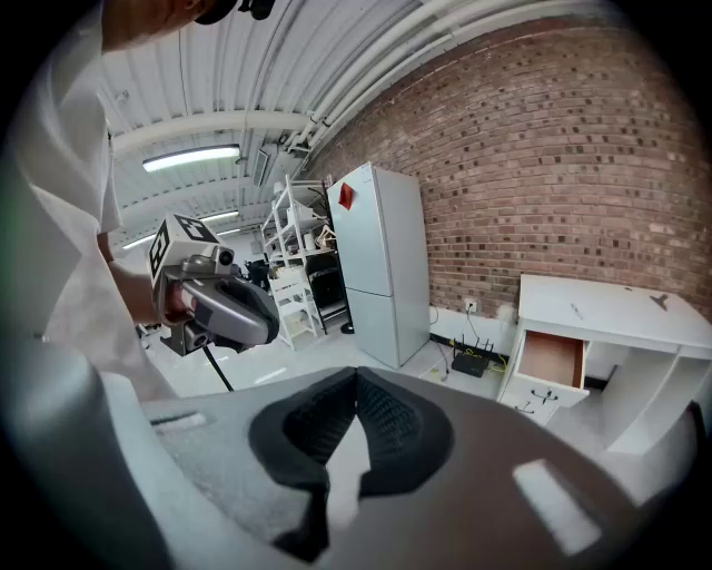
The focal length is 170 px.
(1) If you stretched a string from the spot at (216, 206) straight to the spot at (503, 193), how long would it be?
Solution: 5.566m
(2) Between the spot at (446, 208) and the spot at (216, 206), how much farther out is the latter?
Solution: 2.279m
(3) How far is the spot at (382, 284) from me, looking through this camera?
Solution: 1.143m
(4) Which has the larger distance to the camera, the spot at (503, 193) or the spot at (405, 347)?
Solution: the spot at (405, 347)
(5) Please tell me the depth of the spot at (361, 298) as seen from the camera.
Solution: 1.375m
